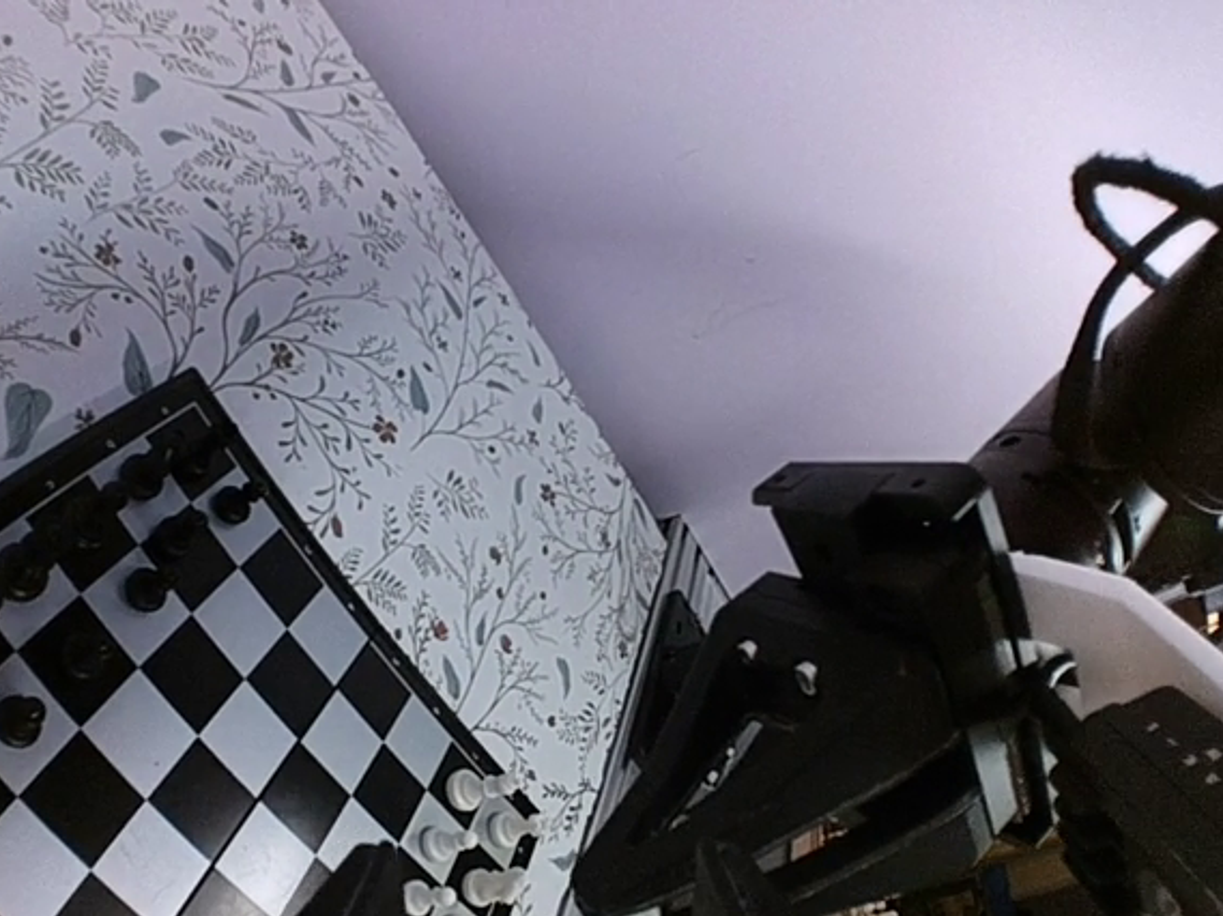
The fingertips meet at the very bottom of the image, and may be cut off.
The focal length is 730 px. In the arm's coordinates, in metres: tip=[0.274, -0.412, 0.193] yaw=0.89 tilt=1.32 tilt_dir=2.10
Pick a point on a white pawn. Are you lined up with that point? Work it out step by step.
White pawn: pixel (420, 897)
Going straight down, the gripper lands at: (93, 892)
Error right in the image ≈ 0.131 m
Error up in the image ≈ 0.029 m
Image right, in the arm's axes = (cos(yaw), sin(yaw)) = (cos(0.89), sin(0.89)) = (0.629, 0.777)
Image up, in the arm's axes = (-sin(yaw), cos(yaw)) = (-0.777, 0.629)
Move = error right × image right + error up × image up = 0.131 × (0.629, 0.777) + 0.029 × (-0.777, 0.629) = (0.060, 0.120) m
Goal = tip + move = (0.274, -0.412) + (0.060, 0.120) = (0.334, -0.292) m
Length of the move = √(0.060² + 0.120²) = 0.134 m
Lined up (within 0.02 m)? 0.134 ≥ 0.02, so no
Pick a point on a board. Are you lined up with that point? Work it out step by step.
Board: pixel (248, 732)
Going straight down, the gripper lands at: (93, 892)
Error right in the image ≈ 0.044 m
Error up in the image ≈ 0.073 m
Image right, in the arm's axes = (cos(yaw), sin(yaw)) = (cos(0.89), sin(0.89)) = (0.629, 0.777)
Image up, in the arm's axes = (-sin(yaw), cos(yaw)) = (-0.777, 0.629)
Move = error right × image right + error up × image up = 0.044 × (0.629, 0.777) + 0.073 × (-0.777, 0.629) = (-0.029, 0.080) m
Goal = tip + move = (0.274, -0.412) + (-0.029, 0.080) = (0.245, -0.332) m
Length of the move = √((-0.029)² + 0.080²) = 0.085 m
Lined up (within 0.02 m)? 0.085 ≥ 0.02, so no
